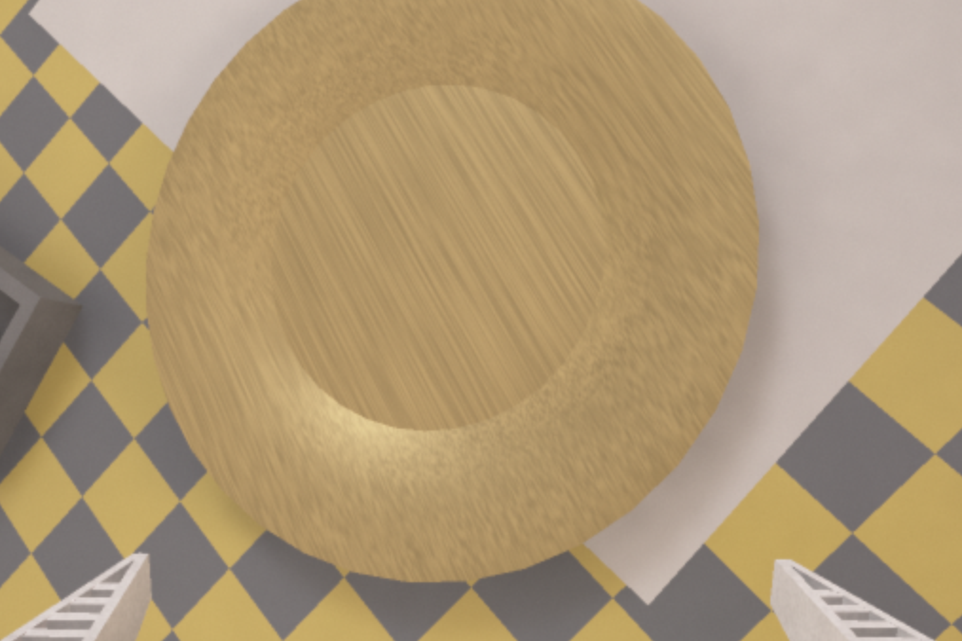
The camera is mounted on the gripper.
With respect to the gripper, is point (148, 82) located on the left or on the right?
It's left for point (148, 82).
With respect to the gripper, is point (71, 533) located on the left or on the right?
It's left for point (71, 533).
how far r the fingers from the plate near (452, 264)
(Unit: centimetres)
My estimate: 13.4 centimetres.
How far ahead along the tool axis is point (71, 533) from the TCP in centimetres?
14.6 centimetres or so.
In the hand cam, gripper up or down to aim squarely at point (148, 82)?
Direction: up.
How far back from the lens is point (148, 82) in centimetres?
Depth: 33.3 centimetres.
